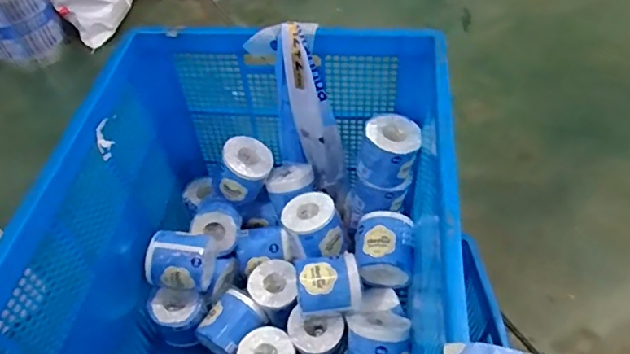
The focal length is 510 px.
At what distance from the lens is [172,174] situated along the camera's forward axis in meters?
1.093

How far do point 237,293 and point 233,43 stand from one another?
1.578ft

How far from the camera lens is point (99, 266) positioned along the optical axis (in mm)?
831

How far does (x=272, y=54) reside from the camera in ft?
3.032

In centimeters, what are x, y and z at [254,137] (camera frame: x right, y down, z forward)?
(-13.0, -8.4, 108.5)

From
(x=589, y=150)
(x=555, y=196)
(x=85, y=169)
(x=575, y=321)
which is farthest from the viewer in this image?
(x=589, y=150)

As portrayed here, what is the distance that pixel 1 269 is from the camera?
60.7 cm

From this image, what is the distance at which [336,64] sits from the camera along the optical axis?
916 millimetres

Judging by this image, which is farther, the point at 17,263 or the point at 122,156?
the point at 122,156

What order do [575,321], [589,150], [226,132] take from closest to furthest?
1. [226,132]
2. [575,321]
3. [589,150]

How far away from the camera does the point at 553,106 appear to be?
7.504 feet

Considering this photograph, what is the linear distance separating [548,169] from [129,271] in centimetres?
154.1

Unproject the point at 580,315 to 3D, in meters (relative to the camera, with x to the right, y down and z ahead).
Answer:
(0.836, 0.435, 1.645)

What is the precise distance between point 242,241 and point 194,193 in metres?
0.201

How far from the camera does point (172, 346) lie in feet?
3.345

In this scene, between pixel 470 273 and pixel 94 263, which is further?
pixel 470 273

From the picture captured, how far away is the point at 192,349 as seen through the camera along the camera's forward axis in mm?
1029

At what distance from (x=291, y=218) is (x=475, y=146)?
1347mm

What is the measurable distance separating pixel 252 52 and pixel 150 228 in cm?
39.8

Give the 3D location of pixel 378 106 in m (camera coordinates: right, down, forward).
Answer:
(0.120, -0.136, 0.979)

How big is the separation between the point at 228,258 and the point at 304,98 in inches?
14.64

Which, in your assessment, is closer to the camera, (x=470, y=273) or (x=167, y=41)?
(x=167, y=41)

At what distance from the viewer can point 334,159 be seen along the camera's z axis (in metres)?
1.071
